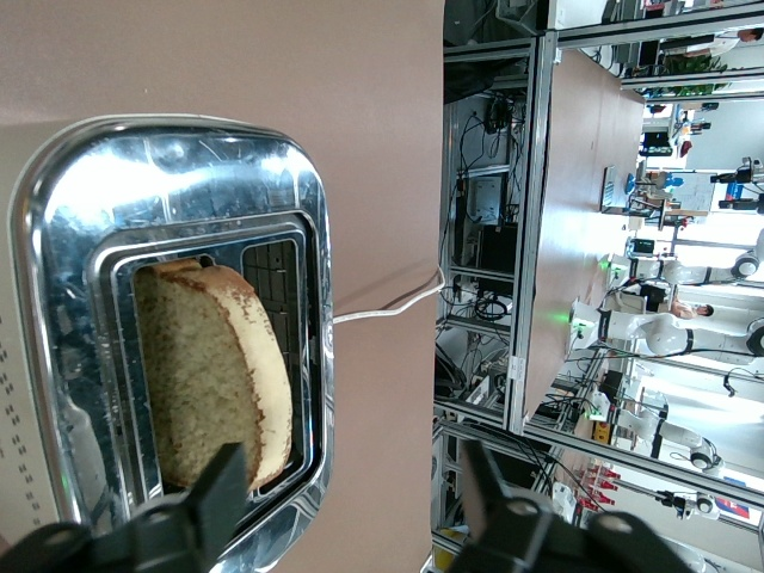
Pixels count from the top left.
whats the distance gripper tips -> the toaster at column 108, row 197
Distance is 12.5 centimetres.
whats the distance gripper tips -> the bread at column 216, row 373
Distance is 6.5 centimetres.
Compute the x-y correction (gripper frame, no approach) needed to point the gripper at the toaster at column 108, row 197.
It's 8.5 centimetres to the left and 9.1 centimetres up.
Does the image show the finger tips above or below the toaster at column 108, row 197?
In the image, the finger tips are below the toaster at column 108, row 197.
